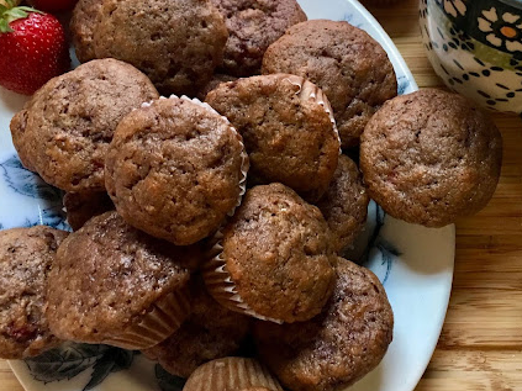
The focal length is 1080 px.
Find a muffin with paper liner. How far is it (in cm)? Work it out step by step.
Location: (117, 285)
Endpoints: (47, 288), (188, 283)
Size in pixels = sqrt((188 - 47)^2 + (288 - 283)^2) = 141 px
Physical size: about 4.5 cm
Distance = focal length * physical size / size in pixels = 1080 * 4.5 / 141 = 34.5 cm
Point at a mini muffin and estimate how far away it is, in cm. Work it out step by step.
Location: (152, 27)
Endpoints: (78, 3), (221, 51)
Size in pixels = sqrt((221 - 78)^2 + (51 - 3)^2) = 151 px
Physical size: about 5.4 cm
Distance = focal length * physical size / size in pixels = 1080 * 5.4 / 151 = 38.6 cm
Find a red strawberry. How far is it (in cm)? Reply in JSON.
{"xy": [19, 45], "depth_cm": 39.1}
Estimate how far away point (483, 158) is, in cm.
38.0
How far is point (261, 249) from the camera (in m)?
0.347
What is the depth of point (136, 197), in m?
0.341
